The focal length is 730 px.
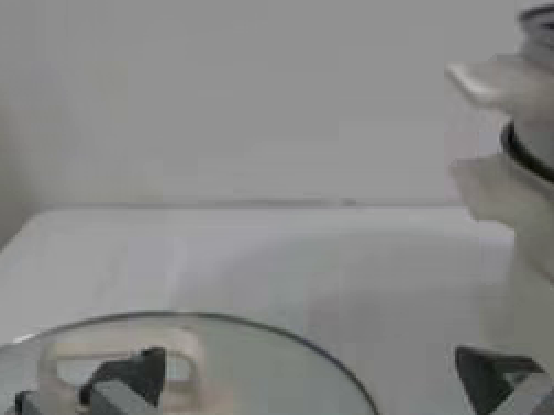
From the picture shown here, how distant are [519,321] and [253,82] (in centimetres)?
39.6

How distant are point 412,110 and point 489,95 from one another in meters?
0.363

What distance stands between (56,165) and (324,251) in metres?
0.310

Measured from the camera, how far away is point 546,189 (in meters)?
0.365

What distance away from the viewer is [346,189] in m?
0.758

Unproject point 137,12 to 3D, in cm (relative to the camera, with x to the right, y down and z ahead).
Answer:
(-13.7, -19.2, 70.7)

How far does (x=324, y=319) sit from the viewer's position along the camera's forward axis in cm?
54.4

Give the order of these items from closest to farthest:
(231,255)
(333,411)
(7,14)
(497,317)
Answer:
(333,411), (497,317), (231,255), (7,14)

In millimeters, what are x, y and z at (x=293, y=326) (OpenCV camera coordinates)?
(12, 87, 535)

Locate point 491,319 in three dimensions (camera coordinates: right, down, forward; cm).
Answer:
(15.8, 8.2, 53.8)

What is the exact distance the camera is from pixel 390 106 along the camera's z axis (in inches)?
28.54

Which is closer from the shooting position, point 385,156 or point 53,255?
point 53,255

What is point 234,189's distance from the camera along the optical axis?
0.766m

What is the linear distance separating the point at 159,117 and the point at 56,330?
0.923 feet

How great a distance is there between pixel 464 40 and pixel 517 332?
1.190 feet

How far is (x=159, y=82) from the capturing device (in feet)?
2.395

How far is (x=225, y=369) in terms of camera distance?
480 millimetres

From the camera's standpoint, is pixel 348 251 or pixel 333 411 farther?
pixel 348 251

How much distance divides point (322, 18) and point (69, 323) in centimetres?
36.9

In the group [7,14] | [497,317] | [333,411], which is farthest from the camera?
[7,14]

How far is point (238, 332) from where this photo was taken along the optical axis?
1.713 feet

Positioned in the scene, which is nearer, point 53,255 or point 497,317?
point 497,317

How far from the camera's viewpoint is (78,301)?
0.581m
